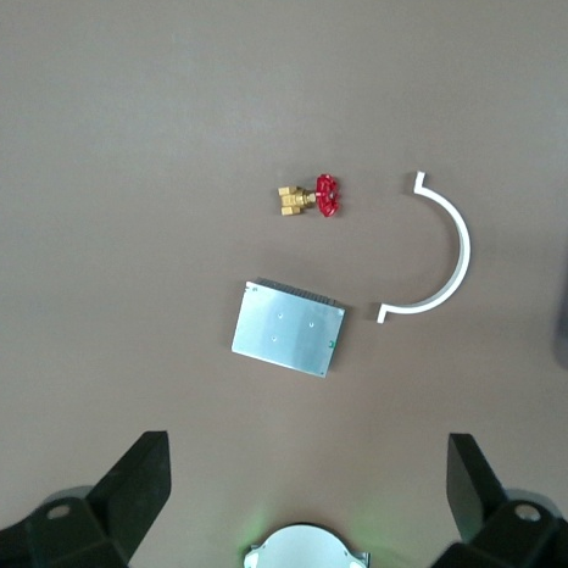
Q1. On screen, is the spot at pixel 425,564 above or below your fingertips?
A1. below

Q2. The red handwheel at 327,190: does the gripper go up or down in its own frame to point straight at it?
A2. up

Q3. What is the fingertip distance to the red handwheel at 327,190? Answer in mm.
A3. 436mm

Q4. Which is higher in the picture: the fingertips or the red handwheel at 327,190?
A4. the red handwheel at 327,190

